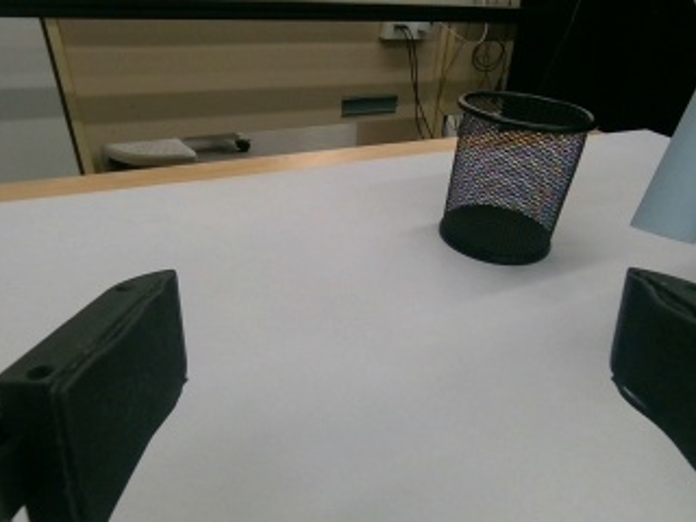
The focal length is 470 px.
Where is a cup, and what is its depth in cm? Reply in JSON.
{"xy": [523, 131], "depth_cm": 27.6}
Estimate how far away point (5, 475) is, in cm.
5.4
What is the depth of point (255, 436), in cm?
19.6
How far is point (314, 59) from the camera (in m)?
1.427
